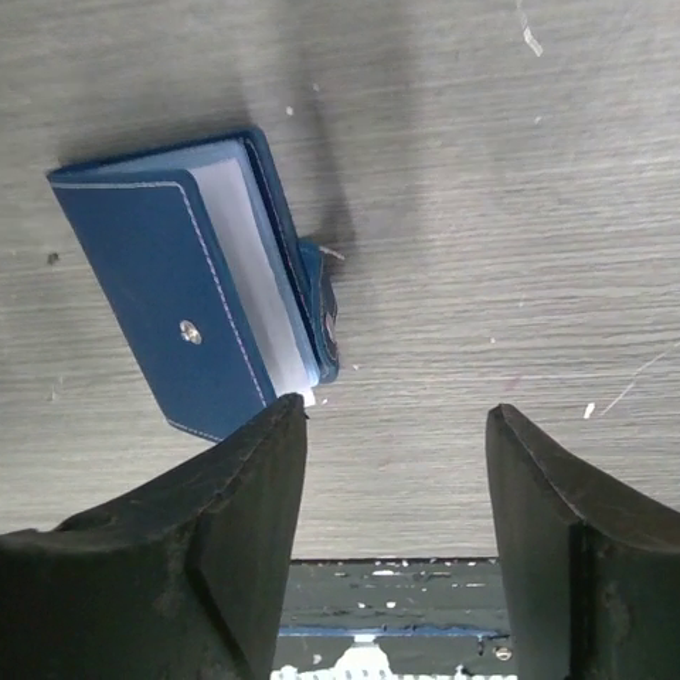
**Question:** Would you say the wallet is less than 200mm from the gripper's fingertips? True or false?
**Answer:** True.

